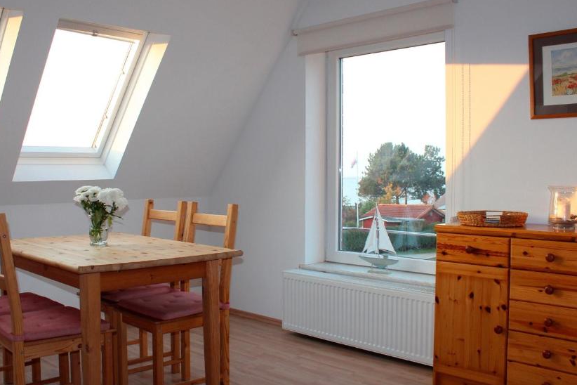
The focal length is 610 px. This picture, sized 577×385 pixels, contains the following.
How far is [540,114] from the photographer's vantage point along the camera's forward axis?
129 inches

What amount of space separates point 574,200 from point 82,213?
312 cm

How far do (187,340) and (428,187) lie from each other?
1774mm

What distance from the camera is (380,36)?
12.8 feet

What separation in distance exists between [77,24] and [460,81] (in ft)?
7.58

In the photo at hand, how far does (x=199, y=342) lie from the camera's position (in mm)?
4056

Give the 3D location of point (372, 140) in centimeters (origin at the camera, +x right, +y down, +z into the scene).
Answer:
(58, -36, 424)

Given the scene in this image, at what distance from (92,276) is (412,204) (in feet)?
7.36

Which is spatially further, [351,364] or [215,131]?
[215,131]

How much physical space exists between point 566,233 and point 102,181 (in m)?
2.97

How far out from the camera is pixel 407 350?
359 cm

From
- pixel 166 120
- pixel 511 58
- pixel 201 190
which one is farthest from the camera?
pixel 201 190

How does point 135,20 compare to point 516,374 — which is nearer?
point 516,374

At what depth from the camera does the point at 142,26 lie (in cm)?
367

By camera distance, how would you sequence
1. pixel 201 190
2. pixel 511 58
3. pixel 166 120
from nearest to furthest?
1. pixel 511 58
2. pixel 166 120
3. pixel 201 190

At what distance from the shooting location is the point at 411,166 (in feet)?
13.2

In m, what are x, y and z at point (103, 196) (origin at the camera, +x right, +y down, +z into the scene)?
(-0.91, 0.02, 2.97)

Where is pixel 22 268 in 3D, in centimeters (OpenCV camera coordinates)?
(-134, 38, 304)

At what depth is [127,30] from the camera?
3829 mm

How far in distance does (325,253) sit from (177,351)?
58.7 inches

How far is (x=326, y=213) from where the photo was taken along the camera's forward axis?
4.52 metres

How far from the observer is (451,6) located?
3.58 m

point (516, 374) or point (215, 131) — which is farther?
point (215, 131)
